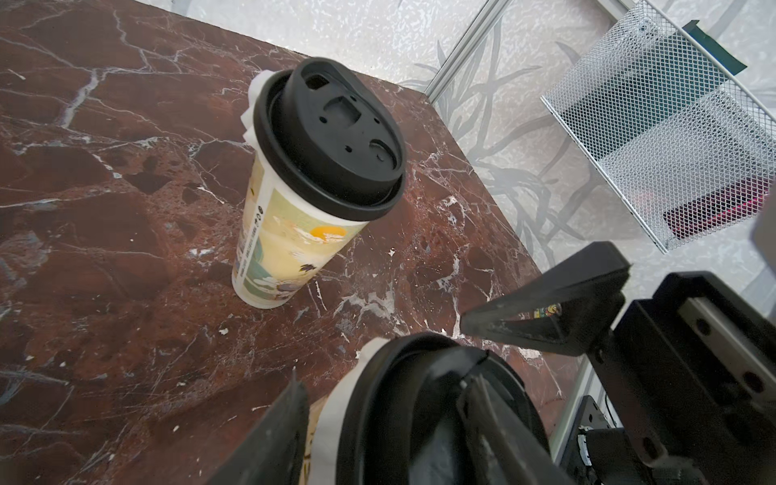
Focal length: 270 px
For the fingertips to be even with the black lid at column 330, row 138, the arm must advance 3 inches.
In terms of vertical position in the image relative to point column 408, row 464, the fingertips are further up.
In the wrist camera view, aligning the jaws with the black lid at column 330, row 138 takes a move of 1 inch to the left and 3 inches up.
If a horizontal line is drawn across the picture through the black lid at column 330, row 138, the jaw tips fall below it.
